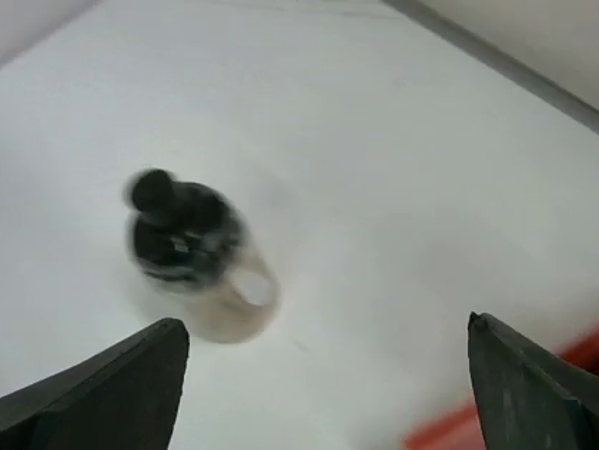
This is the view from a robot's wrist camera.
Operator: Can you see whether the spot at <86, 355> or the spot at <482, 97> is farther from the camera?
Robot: the spot at <482, 97>
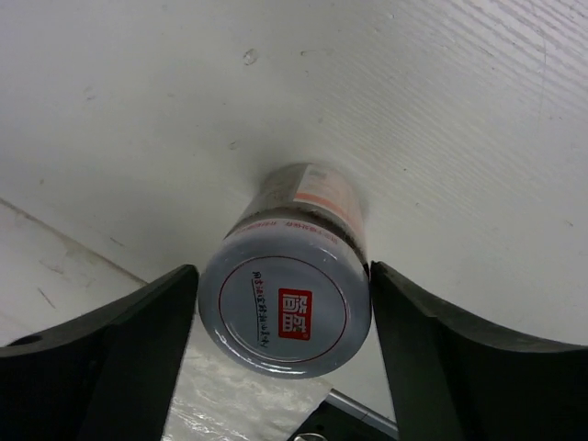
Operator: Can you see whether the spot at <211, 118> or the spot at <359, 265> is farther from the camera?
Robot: the spot at <211, 118>
